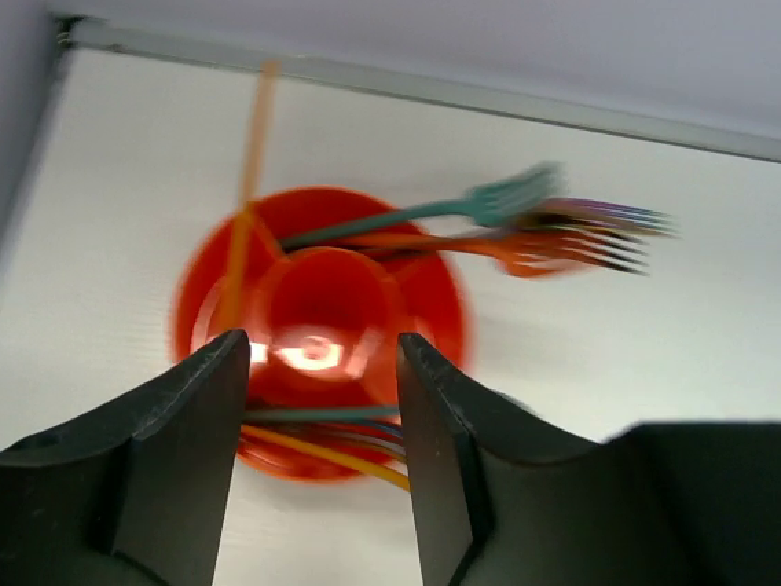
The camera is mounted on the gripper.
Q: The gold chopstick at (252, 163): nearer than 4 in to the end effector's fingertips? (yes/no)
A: no
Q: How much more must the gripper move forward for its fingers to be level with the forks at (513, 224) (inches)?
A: 3.5 in
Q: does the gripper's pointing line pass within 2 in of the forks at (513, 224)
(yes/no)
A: no
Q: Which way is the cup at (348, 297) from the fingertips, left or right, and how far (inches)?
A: 0.3 in right
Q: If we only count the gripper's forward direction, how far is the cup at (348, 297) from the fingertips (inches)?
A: 3.0 in
